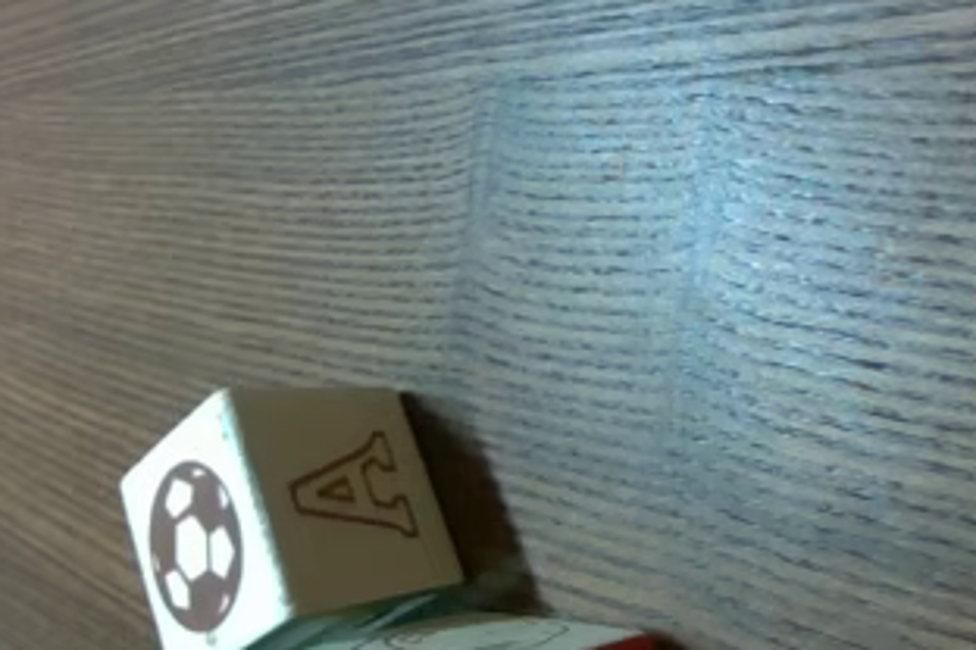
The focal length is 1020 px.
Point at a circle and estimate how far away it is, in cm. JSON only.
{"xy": [192, 517], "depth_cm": 12.9}
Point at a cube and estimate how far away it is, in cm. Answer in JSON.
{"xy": [283, 514], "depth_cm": 12.2}
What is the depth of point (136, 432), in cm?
19.6
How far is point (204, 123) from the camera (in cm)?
18.3
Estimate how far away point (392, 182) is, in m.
0.15
